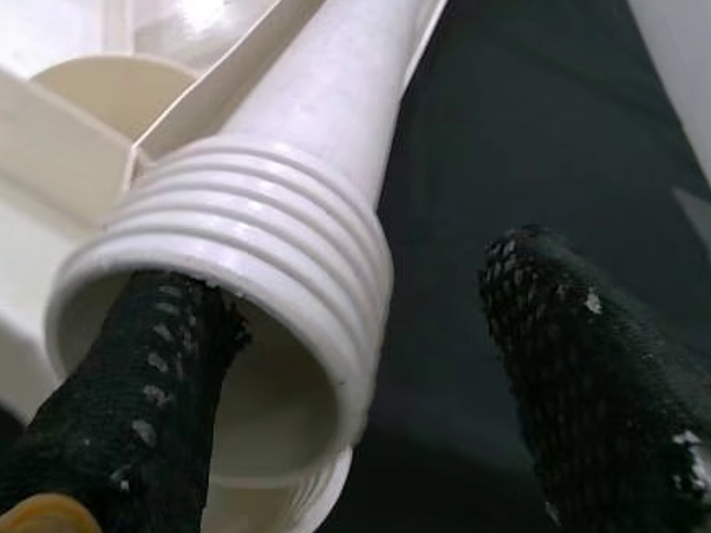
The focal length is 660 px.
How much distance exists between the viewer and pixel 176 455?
64 mm

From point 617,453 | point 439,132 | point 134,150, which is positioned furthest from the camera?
point 439,132

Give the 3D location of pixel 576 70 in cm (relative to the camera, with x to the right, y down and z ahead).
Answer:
(14.0, -12.5, 42.0)

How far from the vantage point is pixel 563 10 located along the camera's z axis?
479 mm

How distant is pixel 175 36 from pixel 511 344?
18.0cm

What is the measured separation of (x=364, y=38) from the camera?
6.59 inches

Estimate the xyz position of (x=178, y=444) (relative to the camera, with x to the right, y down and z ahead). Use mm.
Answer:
(-17, 17, 64)

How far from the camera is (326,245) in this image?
84 mm

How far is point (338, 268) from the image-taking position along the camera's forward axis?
83 millimetres

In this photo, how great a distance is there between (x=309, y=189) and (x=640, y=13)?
51.8 cm

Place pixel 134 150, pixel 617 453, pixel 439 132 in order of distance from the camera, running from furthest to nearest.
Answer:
pixel 439 132, pixel 134 150, pixel 617 453

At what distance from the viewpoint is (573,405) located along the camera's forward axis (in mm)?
77

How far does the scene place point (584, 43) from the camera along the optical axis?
1.505ft

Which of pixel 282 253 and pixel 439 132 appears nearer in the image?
pixel 282 253

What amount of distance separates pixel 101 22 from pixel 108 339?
188 mm

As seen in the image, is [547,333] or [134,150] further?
[134,150]

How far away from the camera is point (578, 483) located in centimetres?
7.5

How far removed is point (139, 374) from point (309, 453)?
0.035m

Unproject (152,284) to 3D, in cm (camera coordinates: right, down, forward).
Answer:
(-2.3, 0.2, 7.3)

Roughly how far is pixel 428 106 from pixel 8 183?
197mm

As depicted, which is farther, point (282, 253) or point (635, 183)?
point (635, 183)

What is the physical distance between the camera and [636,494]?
6.6 centimetres

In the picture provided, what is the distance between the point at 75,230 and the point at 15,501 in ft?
0.357
